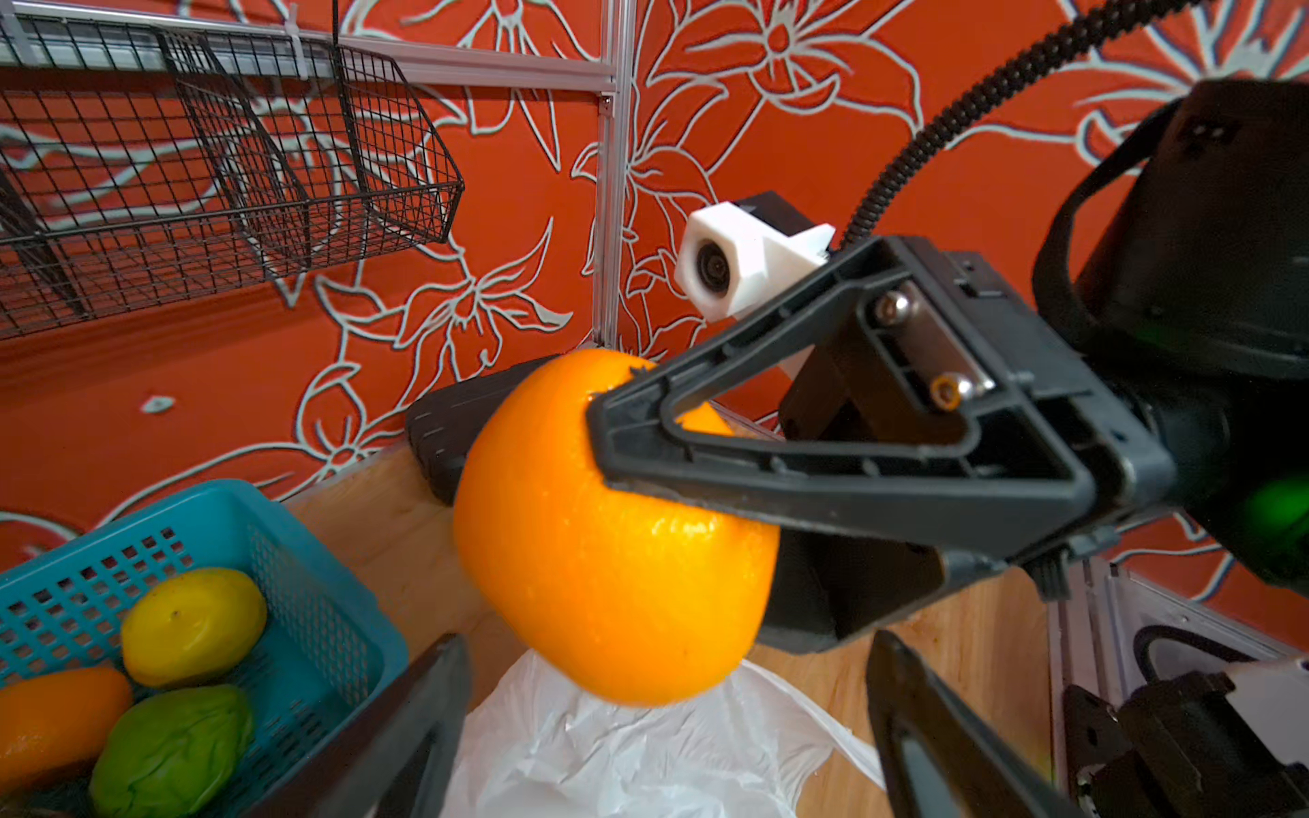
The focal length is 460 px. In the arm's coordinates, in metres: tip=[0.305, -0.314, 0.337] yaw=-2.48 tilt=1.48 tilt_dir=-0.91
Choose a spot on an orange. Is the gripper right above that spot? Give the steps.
Orange: at (624, 581)
Spot straight below the gripper: (661, 658)
Error right in the image: about -0.009 m
Error up in the image: about 0.003 m
Image right, in the arm's axes = (cos(yaw), sin(yaw)) = (cos(-2.48), sin(-2.48)) = (-0.789, -0.614)
Image up, in the arm's axes = (-sin(yaw), cos(yaw)) = (0.614, -0.789)
Move = error right * image right + error up * image up = -0.009 * (-0.789, -0.614) + 0.003 * (0.614, -0.789) = (0.009, 0.003) m
Goal = tip + move = (0.305, -0.314) + (0.009, 0.003) = (0.314, -0.311) m
Distance to move = sqrt(0.009^2 + 0.003^2) = 0.009 m
Lined up (within 0.02 m)? 0.009 < 0.02, so yes
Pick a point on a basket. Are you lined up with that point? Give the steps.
Basket: at (329, 654)
Spot straight below the gripper: (661, 658)
Error right in the image: about -0.227 m
Error up in the image: about 0.144 m
Image right, in the arm's axes = (cos(yaw), sin(yaw)) = (cos(-2.48), sin(-2.48)) = (-0.789, -0.614)
Image up, in the arm's axes = (-sin(yaw), cos(yaw)) = (0.614, -0.789)
Move = error right * image right + error up * image up = -0.227 * (-0.789, -0.614) + 0.144 * (0.614, -0.789) = (0.268, 0.026) m
Goal = tip + move = (0.305, -0.314) + (0.268, 0.026) = (0.573, -0.288) m
Distance to move = sqrt(0.268^2 + 0.026^2) = 0.269 m
Lined up (within 0.02 m)? 0.269 >= 0.02, so no
